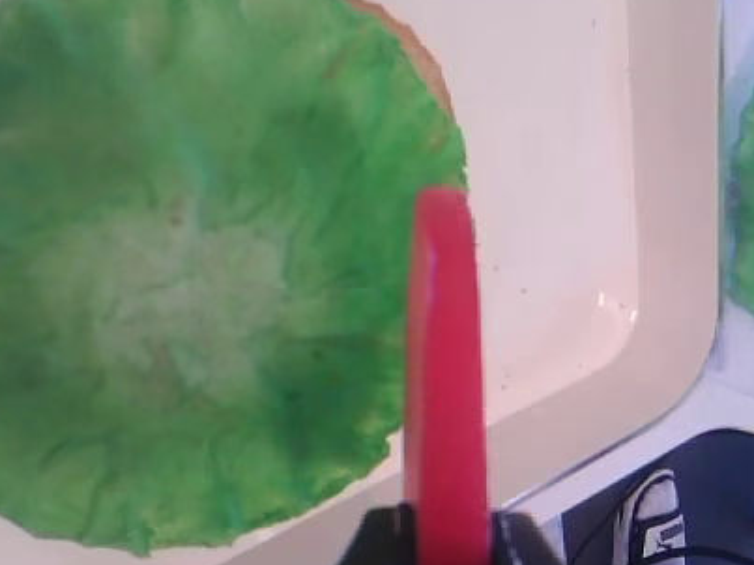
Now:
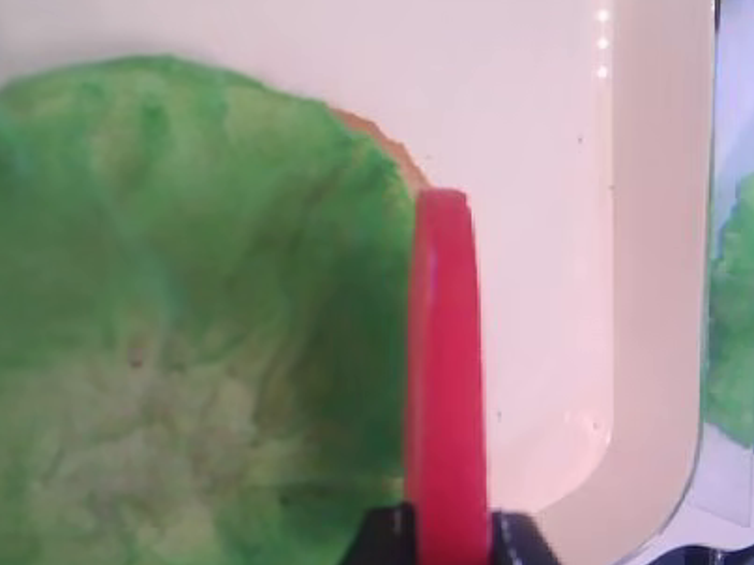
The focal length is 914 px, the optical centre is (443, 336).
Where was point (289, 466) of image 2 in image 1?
[318, 321]
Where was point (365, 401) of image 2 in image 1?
[385, 265]
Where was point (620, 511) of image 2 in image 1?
[644, 385]
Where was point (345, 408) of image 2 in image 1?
[366, 271]
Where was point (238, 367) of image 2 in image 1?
[266, 229]
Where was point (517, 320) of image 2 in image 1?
[537, 202]
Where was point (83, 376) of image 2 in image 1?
[131, 232]
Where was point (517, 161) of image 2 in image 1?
[530, 47]
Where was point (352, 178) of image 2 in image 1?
[360, 56]
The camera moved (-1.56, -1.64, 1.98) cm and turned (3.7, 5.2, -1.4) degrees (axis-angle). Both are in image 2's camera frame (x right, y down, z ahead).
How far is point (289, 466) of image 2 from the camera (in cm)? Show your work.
Match in image 1: (318, 321)
Lens distortion: small
Corrected for the turn = (318, 321) rotated by (-3.7, -5.2, 1.4) degrees = (232, 376)
Parallax in y = 376 − 466 = -90 px
Pixels from centre = 376 − 336 = 40 px
Depth = (focal length × move down − pixels from centre × move ahead) / parallax = (914 × (-1.64) − 40 × 1.98) / (-90) = (-1498.96 − 79.2) / (-90) = -1578.16 / (-90) = 17.5 cm
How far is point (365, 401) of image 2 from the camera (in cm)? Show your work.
Match in image 1: (385, 265)
Lens distortion: small
Corrected for the turn = (385, 265) rotated by (-3.7, -5.2, 1.4) degrees = (302, 321)
Parallax in y = 321 − 401 = -80 px
Pixels from centre = 321 − 336 = -15 px
Depth = (focal length × move down − pixels from centre × move ahead) / parallax = (914 × (-1.64) − (-15) × 1.98) / (-80) = (-1498.96 − (-29.7)) / (-80) = -1469.26 / (-80) = 18.4 cm
